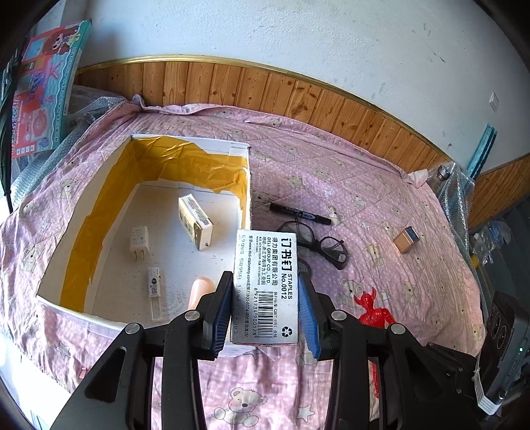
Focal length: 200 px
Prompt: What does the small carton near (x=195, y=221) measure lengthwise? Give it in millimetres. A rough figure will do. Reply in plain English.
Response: A ruler laid along the small carton near (x=195, y=221) would read about 89 millimetres.

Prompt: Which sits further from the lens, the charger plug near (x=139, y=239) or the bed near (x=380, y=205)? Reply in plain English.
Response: Depth comparison of the bed near (x=380, y=205) and the charger plug near (x=139, y=239): the farther is the bed.

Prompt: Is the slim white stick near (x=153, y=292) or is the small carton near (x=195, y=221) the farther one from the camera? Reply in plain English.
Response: In this photo, of the slim white stick near (x=153, y=292) and the small carton near (x=195, y=221), the more distant one is the small carton.

